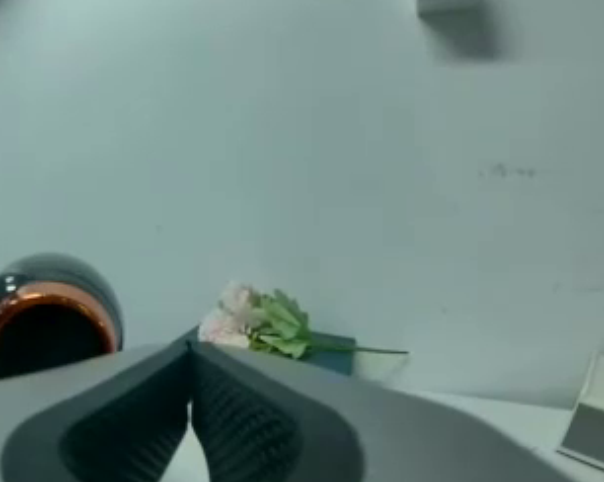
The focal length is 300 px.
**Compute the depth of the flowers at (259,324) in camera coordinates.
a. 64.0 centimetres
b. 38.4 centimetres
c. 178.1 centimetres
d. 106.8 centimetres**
b

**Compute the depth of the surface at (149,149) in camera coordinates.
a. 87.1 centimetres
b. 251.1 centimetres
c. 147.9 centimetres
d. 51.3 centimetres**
d

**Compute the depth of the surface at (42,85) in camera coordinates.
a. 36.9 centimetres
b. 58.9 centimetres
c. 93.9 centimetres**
b

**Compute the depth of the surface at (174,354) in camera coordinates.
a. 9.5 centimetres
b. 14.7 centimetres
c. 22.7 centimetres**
a

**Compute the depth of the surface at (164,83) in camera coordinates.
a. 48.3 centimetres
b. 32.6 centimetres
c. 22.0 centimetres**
a

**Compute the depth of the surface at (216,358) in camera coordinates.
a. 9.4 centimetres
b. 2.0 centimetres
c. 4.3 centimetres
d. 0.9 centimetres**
a

